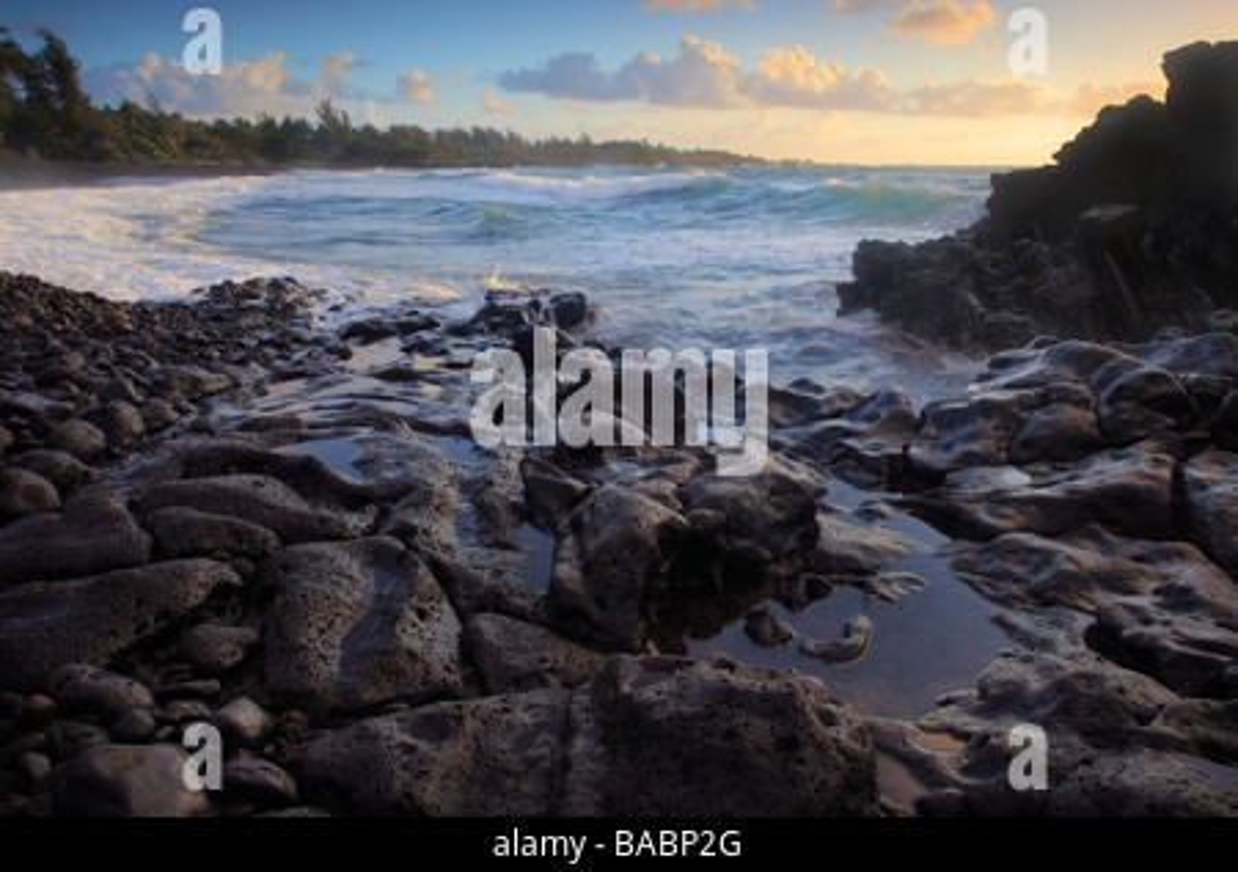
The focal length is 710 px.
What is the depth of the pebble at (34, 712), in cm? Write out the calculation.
Edge pixels: (17, 710), (56, 710)
Physical size ≈ 11.5 cm
Size in the image = 56 − 17 = 39 px
Distance from the camera = focal length × physical size ÷ size in the image = 710 × 11.5 ÷ 39 = 209.4 cm
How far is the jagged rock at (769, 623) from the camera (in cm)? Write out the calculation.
Edge pixels: (751, 610), (784, 646)
Physical size ≈ 21.2 cm
Size in the image = √((784 − 751)² + (646 − 610)²) = 49 px
Distance from the camera = focal length × physical size ÷ size in the image = 710 × 21.2 ÷ 49 = 307.2 cm
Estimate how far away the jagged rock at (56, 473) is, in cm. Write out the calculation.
Edge pixels: (28, 450), (85, 485)
Physical size ≈ 35.8 cm
Size in the image = √((85 − 28)² + (485 − 450)²) = 67 px
Distance from the camera = focal length × physical size ÷ size in the image = 710 × 35.8 ÷ 67 = 379.4 cm
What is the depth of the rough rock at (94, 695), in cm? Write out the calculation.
Edge pixels: (46, 682), (155, 707)
Physical size ≈ 34.6 cm
Size in the image = √((155 − 46)² + (707 − 682)²) = 112 px
Distance from the camera = focal length × physical size ÷ size in the image = 710 × 34.6 ÷ 112 = 219.3 cm
